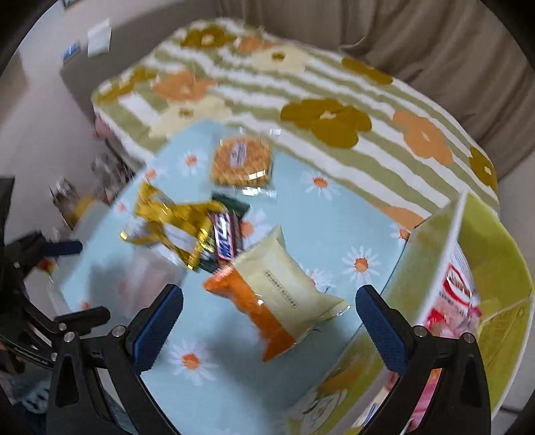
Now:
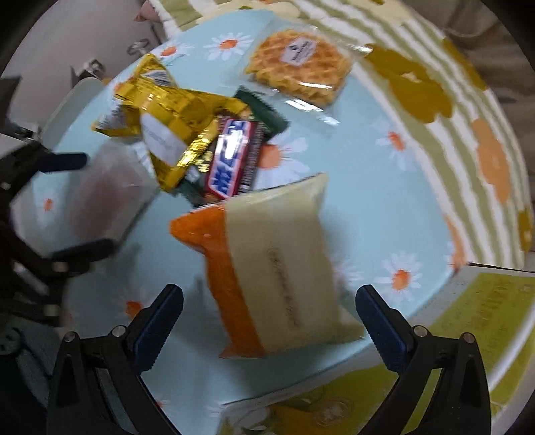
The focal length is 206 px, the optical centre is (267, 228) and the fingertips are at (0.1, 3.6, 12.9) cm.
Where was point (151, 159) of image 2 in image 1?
[177, 251]
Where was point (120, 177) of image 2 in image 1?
[159, 269]
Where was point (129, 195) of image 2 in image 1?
[168, 278]
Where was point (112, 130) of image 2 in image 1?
[139, 239]
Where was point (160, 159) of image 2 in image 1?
[183, 250]
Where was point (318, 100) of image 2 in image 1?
[260, 183]
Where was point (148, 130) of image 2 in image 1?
[172, 233]
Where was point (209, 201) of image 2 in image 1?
[222, 264]
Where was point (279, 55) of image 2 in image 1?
[228, 162]
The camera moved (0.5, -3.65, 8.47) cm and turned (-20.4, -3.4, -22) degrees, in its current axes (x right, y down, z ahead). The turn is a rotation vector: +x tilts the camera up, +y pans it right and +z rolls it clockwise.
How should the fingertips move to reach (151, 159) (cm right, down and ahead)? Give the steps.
Same point in image 1: (177, 251)
Lens distortion: too large to triangulate
Depth ≈ 12.1 cm
Right of the camera ≈ -8.1 cm
Down from the camera ≈ -4.8 cm
From the fingertips = (right, down, depth) − fingertips = (-8.1, -4.8, 12.1) − (0.1, 3.6, 12.9) = (-8.2, -8.4, -0.8) cm
If I closed now, would that point be between the fingertips? no
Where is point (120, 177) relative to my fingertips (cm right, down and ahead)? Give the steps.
Same point in image 1: (159, 269)
Lens distortion: too large to triangulate
Depth ≈ 12.4 cm
Right of the camera ≈ -11.2 cm
Down from the camera ≈ -3.9 cm
From the fingertips = (right, down, depth) − fingertips = (-11.2, -3.9, 12.4) − (0.1, 3.6, 12.9) = (-11.3, -7.5, -0.5) cm
If I closed now, would that point be between the fingertips? no
